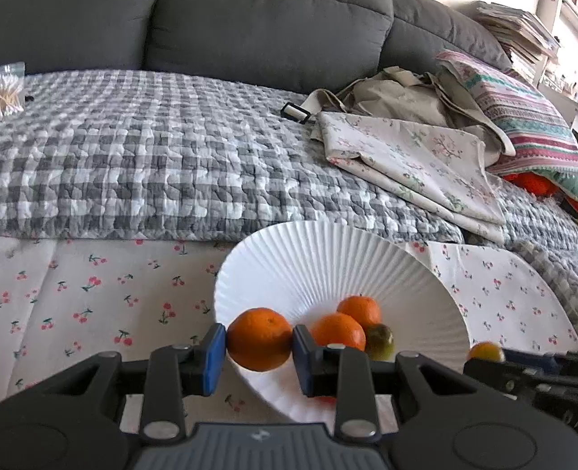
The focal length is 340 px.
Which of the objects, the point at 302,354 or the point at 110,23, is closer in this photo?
the point at 302,354

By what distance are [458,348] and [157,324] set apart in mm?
241

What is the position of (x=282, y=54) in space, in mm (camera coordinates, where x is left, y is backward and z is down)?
(7, -686, -412)

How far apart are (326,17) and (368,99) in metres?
0.259

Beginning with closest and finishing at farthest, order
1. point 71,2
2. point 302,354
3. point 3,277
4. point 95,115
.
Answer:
1. point 302,354
2. point 3,277
3. point 95,115
4. point 71,2

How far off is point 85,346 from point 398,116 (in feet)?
1.987

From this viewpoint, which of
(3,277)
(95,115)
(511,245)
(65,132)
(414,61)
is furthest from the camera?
(414,61)

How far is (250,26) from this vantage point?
0.655 m

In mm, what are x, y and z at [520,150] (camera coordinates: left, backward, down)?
(-453, -522, -168)

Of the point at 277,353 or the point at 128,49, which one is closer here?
the point at 277,353

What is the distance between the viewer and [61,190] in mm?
268

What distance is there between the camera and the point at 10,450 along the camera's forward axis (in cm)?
3.7

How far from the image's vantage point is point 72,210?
0.879 ft

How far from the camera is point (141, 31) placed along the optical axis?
626mm

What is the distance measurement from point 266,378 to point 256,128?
0.340 meters

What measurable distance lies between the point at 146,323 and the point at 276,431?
0.206m

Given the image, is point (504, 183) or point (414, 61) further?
point (414, 61)

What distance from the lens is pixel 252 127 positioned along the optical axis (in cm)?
44.1

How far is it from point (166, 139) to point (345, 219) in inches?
8.41

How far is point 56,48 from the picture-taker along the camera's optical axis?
0.548 meters

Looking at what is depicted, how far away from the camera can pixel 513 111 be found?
54.4 centimetres

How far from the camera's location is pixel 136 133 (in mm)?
331

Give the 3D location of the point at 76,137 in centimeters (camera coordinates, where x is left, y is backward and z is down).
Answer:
(22.7, -29.8, -10.9)
